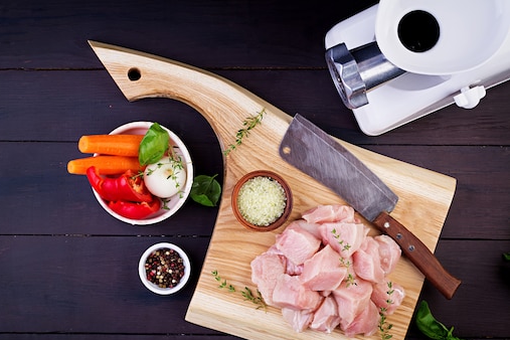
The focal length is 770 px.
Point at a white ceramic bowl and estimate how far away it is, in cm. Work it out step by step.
Pixel: (174, 199)
Opposite edges: (153, 223), (161, 125)
Span in the image = √((161 - 153)² + (223 - 125)²) = 98 px
Actual span ≈ 12.8 cm
Distance = focal length × actual span / span in the image = 770 × 12.8 / 98 = 100.6 cm
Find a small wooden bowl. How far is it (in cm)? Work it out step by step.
Pixel: (285, 210)
Opposite edges: (237, 181), (286, 219)
Span in the image = √((286 - 237)² + (219 - 181)²) = 62 px
Actual span ≈ 7.7 cm
Distance = focal length × actual span / span in the image = 770 × 7.7 / 62 = 95.6 cm
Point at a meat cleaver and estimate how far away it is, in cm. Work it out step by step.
Pixel: (359, 193)
Opposite edges: (291, 125), (456, 288)
Span in the image = √((456 - 291)² + (288 - 125)²) = 232 px
Actual span ≈ 29.5 cm
Distance = focal length × actual span / span in the image = 770 × 29.5 / 232 = 97.9 cm
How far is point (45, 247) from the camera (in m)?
1.090
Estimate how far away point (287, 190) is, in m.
0.963
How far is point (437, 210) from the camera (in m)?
0.991
